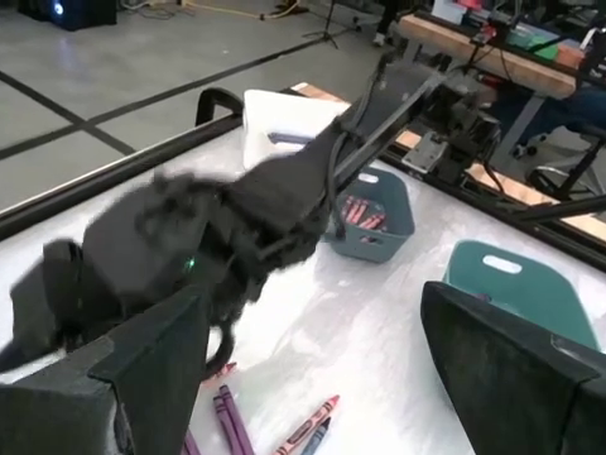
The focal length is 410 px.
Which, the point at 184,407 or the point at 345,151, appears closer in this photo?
the point at 184,407

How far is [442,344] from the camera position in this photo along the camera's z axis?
97 millimetres

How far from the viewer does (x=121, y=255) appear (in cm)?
22.0

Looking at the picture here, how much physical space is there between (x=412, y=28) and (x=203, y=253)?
1724 mm

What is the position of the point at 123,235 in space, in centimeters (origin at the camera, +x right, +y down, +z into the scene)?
(-10.1, 0.5, 22.4)

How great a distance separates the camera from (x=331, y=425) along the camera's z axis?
0.379 meters

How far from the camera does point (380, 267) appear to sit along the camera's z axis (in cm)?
57.3

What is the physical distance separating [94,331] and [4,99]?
7.151 feet

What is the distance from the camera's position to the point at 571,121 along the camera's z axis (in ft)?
6.430

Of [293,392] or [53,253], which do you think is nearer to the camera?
[53,253]

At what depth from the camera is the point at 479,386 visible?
0.083m

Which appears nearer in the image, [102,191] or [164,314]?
[164,314]

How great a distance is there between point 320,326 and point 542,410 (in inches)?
15.97

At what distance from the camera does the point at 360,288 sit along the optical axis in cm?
52.8

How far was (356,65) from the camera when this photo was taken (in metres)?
3.349

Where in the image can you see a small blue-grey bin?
[392, 226]

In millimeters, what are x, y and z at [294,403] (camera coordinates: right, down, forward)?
(-8, 166, 384)

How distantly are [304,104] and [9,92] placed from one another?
6.257 feet
